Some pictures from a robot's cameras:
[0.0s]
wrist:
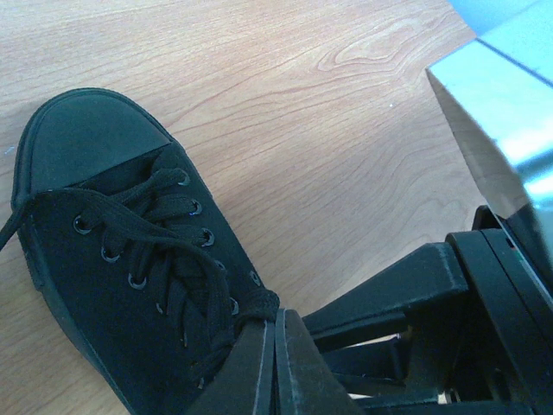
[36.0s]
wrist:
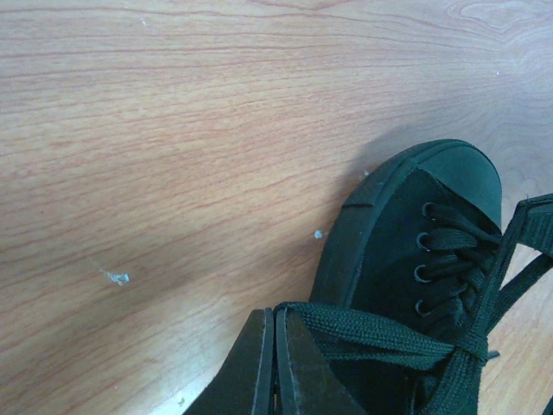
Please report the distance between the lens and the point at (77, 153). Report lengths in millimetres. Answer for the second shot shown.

127

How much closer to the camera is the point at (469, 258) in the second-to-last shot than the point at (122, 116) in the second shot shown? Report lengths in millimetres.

42

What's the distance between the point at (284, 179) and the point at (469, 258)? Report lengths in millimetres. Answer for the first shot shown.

158

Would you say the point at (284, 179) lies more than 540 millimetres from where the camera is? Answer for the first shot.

nope

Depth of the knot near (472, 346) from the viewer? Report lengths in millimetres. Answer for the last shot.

126

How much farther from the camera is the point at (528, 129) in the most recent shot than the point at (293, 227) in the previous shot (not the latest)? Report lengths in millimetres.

112

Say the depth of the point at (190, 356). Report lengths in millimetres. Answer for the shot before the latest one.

130

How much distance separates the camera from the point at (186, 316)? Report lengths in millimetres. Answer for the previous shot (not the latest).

128

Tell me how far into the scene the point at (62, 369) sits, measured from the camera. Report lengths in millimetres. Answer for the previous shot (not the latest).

150

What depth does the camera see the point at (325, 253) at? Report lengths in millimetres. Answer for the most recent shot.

170

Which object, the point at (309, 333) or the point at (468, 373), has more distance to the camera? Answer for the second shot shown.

point at (468, 373)

